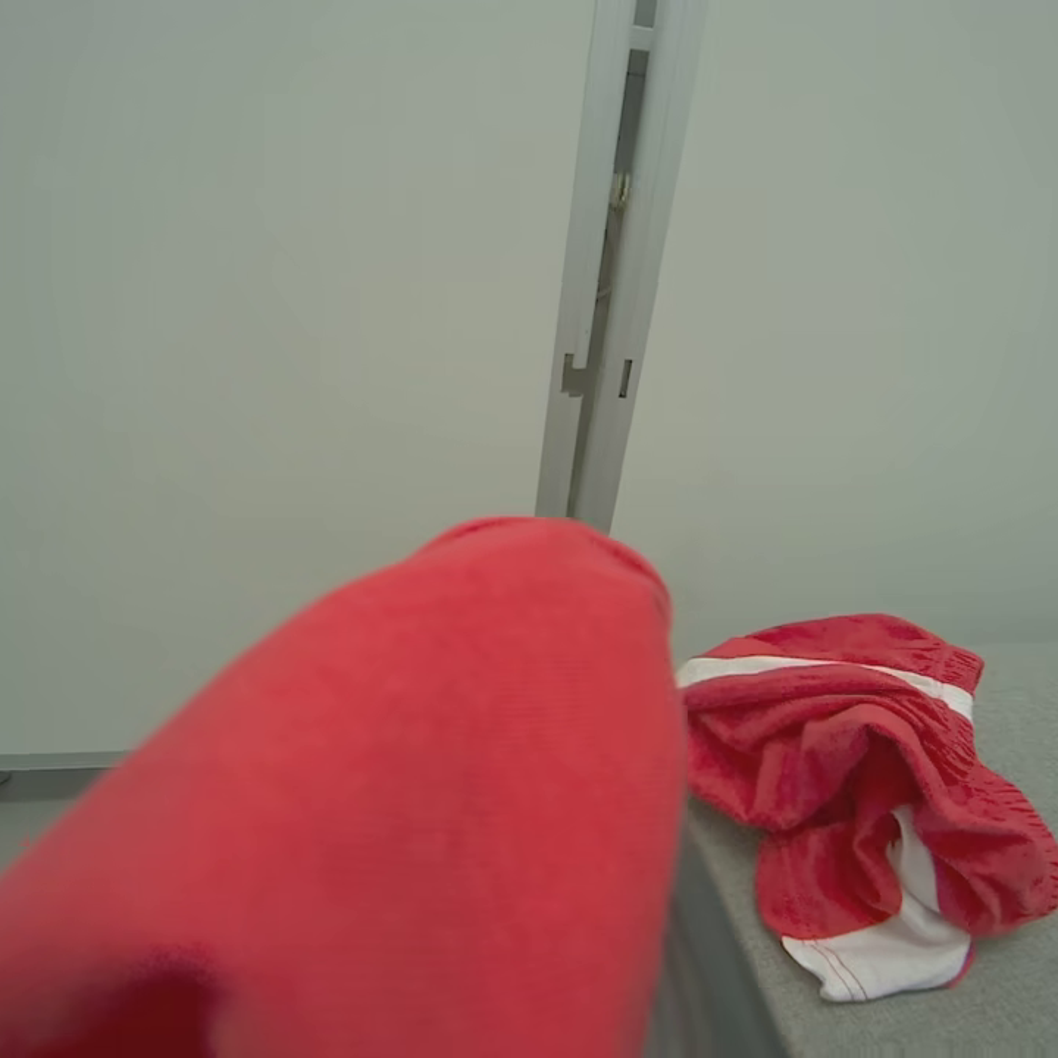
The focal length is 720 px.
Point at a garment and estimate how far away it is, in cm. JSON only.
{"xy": [907, 864], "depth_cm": 27.1}
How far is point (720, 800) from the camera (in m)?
0.313
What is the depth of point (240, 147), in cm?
51.0
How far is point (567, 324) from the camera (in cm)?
60.7
